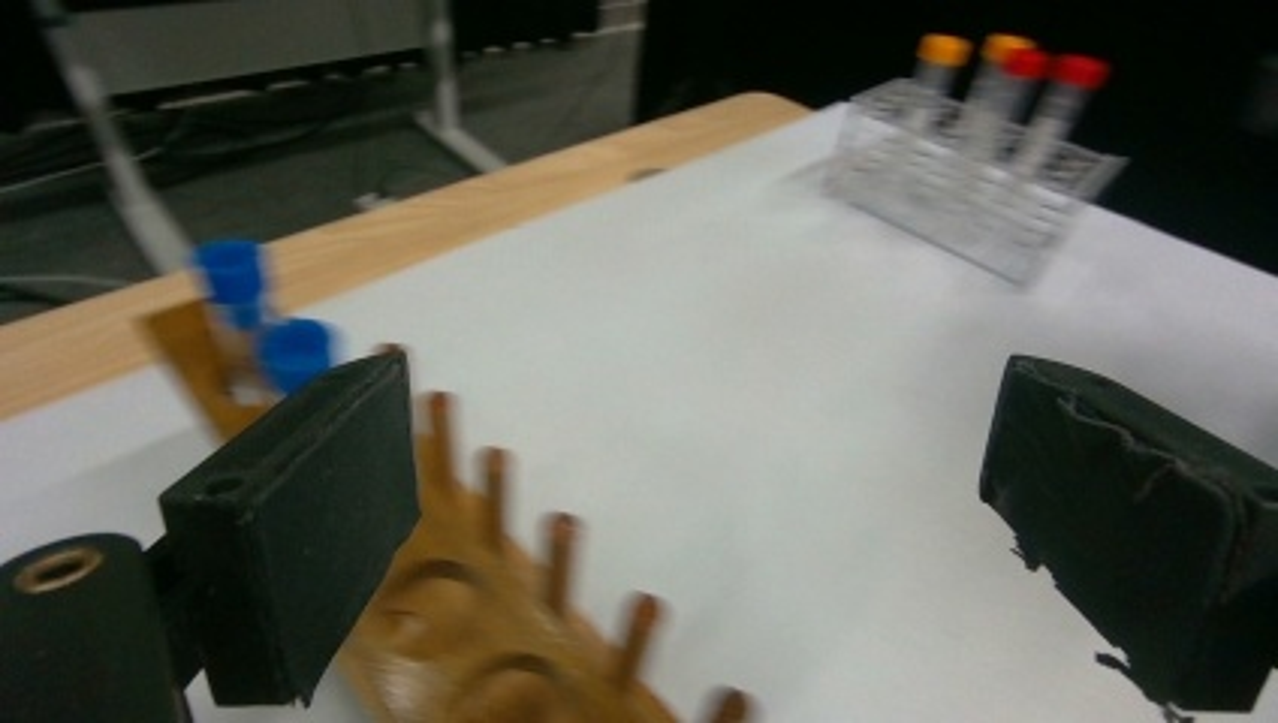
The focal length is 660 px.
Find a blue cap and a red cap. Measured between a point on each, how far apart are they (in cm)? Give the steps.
Blue cap: at (293, 350), depth: about 14.7 cm
Red cap: at (1080, 70), depth: about 37.4 cm
Offset across the image: about 37.2 cm
Depth offset = 37.4 - 14.7 = 22.7 cm
Distance = sqrt(offset across the image^2 + depth offset^2) = sqrt(37.2^2 + 22.7^2) = 43.6 cm
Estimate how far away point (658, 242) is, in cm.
41.7
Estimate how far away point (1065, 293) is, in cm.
42.6
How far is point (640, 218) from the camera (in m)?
0.43
